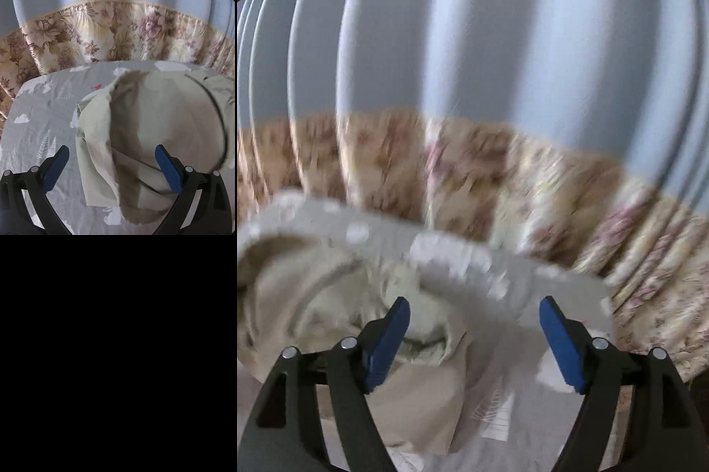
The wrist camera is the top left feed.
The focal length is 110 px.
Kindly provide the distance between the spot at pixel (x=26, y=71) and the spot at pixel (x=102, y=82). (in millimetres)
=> Looks like 424 millimeters.
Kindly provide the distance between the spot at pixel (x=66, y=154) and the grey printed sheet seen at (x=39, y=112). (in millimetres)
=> Looks like 249 millimeters.
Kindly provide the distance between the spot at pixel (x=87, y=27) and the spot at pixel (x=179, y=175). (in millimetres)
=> Looks like 412 millimeters.
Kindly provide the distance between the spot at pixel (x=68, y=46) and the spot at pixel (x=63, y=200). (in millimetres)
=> Looks like 536 millimeters.
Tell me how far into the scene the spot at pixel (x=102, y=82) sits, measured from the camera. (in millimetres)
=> Around 322 millimeters.
